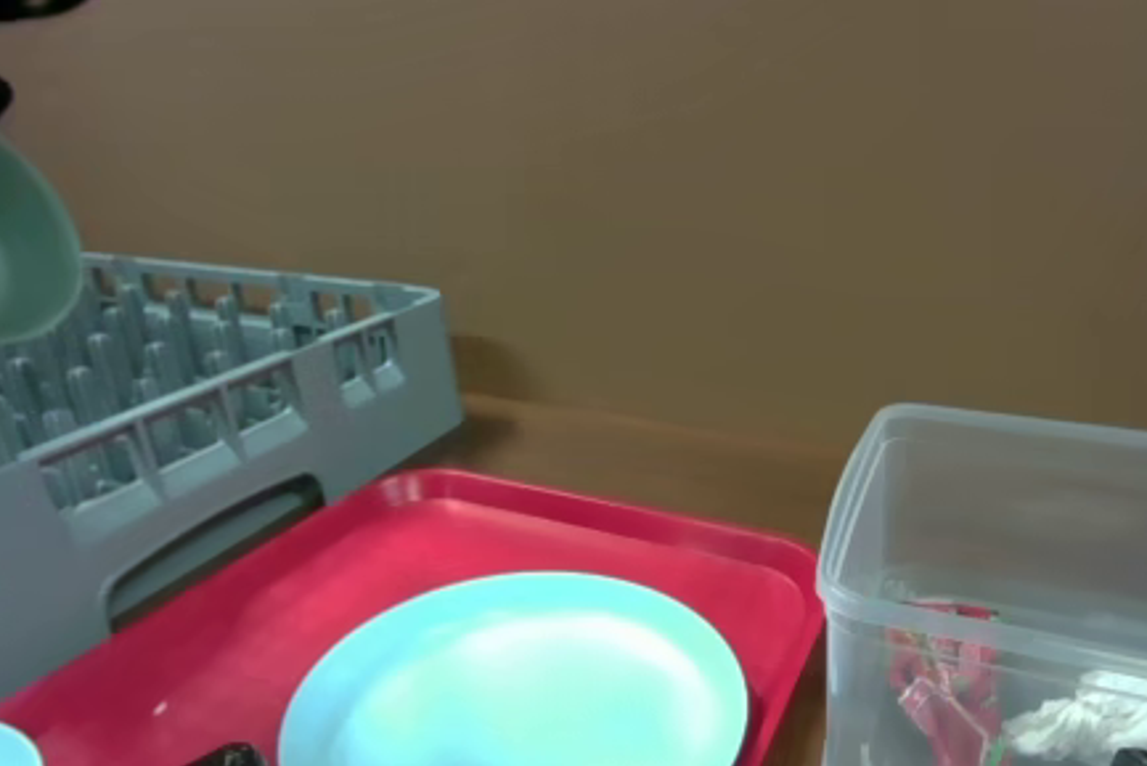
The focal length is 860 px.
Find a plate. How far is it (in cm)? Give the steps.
Position in the image: (515, 724)
Endpoints: (279, 738), (743, 738)
Span in the image = 743 - 279 = 464 px
Real span ≈ 17.9 cm
Distance = focal length · real span / span in the image = 860 · 17.9 / 464 = 33.2 cm
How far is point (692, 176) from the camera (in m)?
0.587
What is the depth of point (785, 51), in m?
0.534
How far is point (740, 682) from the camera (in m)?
0.366
